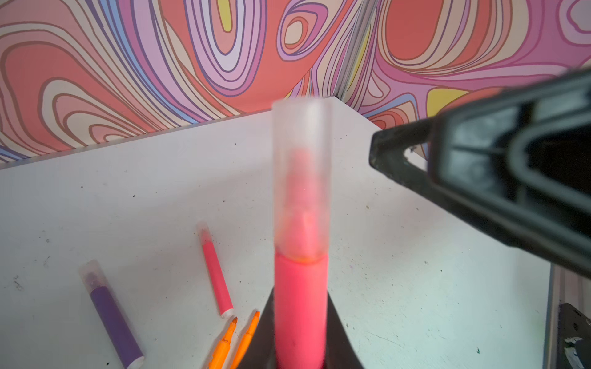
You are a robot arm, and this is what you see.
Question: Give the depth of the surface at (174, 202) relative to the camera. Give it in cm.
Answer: approx. 34.7 centimeters

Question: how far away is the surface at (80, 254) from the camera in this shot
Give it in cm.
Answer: approx. 26.9 centimeters

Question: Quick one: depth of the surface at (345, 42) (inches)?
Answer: approx. 27.8 inches

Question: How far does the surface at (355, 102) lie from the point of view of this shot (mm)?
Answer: approx. 802 millimeters

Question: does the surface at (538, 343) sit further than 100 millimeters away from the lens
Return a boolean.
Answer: true

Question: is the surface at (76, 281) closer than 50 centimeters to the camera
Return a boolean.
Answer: true

